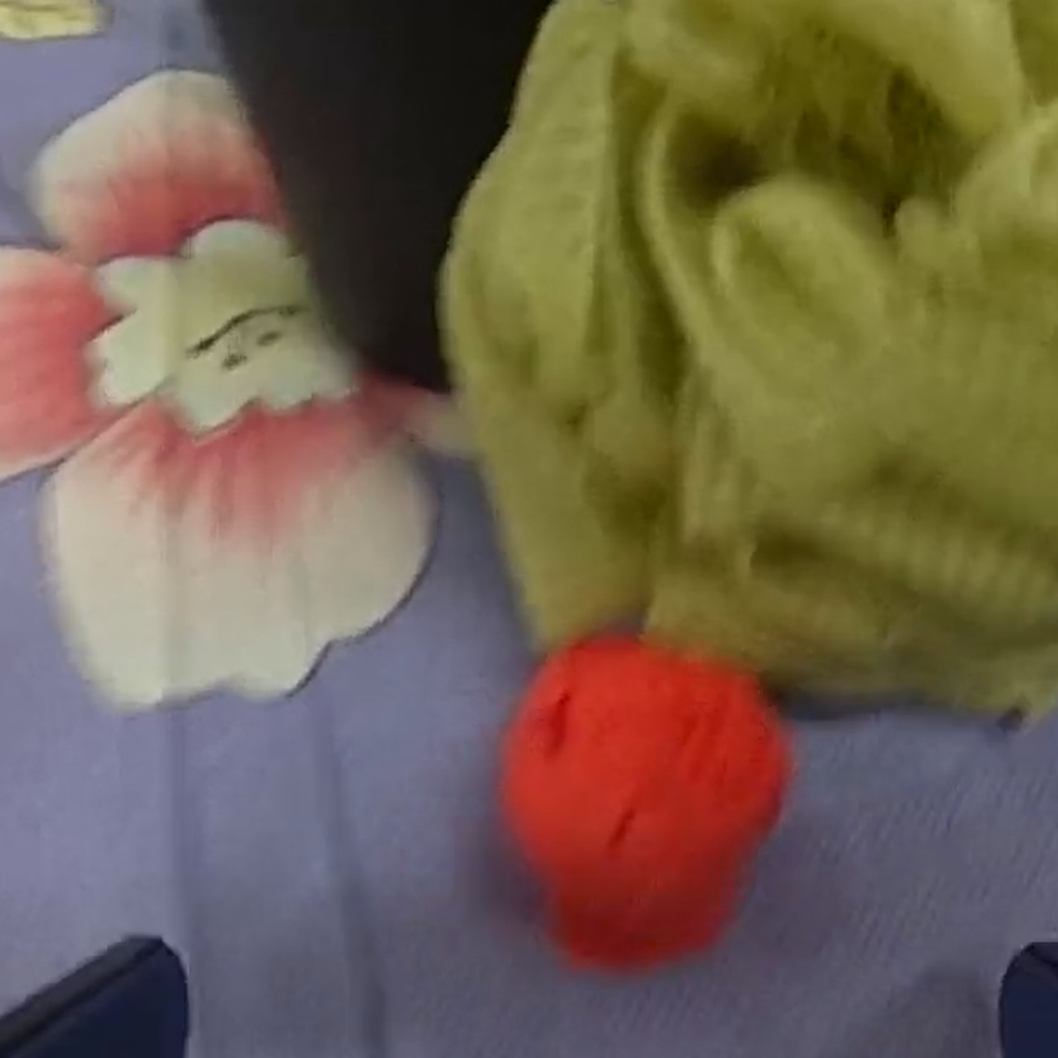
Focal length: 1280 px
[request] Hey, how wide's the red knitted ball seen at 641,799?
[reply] 3.4 centimeters
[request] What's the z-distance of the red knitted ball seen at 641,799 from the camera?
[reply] 15.1 centimeters
